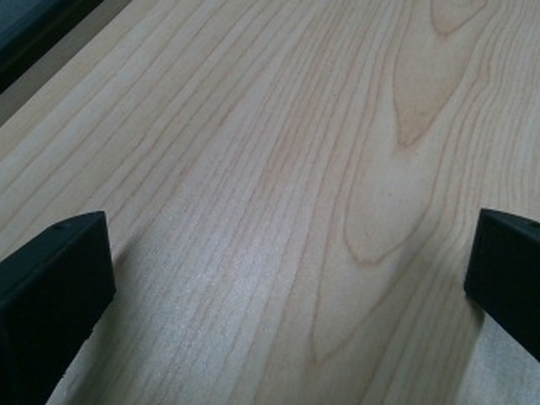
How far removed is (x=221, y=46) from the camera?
0.164m

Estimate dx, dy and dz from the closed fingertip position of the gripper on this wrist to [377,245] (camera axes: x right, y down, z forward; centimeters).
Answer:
(3.3, 0.7, 1.1)

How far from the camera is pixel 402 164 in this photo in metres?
0.140

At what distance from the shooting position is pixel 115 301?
0.366ft

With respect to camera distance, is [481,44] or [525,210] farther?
[481,44]

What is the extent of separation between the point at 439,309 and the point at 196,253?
3.11 inches

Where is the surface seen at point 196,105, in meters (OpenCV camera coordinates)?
(-0.030, -0.039, 0.148)

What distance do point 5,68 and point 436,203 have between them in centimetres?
17.7

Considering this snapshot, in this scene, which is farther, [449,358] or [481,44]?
[481,44]

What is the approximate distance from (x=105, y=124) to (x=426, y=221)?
4.95 inches

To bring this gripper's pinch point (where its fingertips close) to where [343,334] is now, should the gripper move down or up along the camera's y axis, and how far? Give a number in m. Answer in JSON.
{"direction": "down", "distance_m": 0.032}

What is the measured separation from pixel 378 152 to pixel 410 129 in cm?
1.8

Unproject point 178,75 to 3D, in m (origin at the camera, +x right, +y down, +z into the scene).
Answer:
(-0.040, -0.055, 0.155)

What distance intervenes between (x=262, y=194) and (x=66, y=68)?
0.342 ft

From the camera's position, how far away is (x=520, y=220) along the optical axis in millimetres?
85

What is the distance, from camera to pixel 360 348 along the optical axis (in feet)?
0.362

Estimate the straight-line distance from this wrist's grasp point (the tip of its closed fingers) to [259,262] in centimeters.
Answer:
1.5

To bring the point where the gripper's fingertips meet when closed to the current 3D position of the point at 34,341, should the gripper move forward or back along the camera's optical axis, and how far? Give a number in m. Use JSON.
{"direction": "back", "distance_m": 0.053}

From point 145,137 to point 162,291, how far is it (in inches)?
2.39

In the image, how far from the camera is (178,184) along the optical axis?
0.131 meters

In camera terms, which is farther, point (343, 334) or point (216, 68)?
point (216, 68)

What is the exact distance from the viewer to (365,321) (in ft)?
0.374

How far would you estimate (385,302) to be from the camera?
0.117 m

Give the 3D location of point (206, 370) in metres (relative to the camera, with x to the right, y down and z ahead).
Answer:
(-0.018, 0.049, 0.105)

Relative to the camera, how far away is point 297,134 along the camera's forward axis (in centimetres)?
14.4
